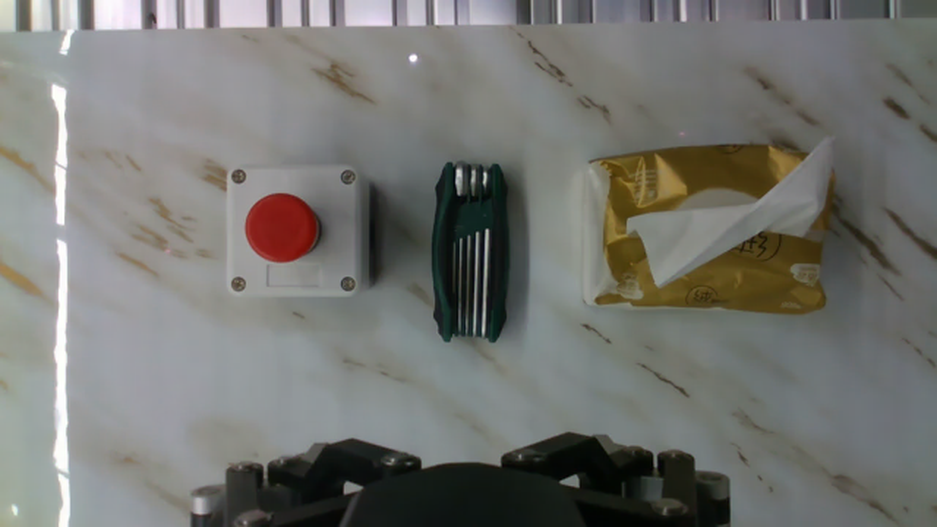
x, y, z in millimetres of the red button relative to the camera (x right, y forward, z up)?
-93, 322, 15
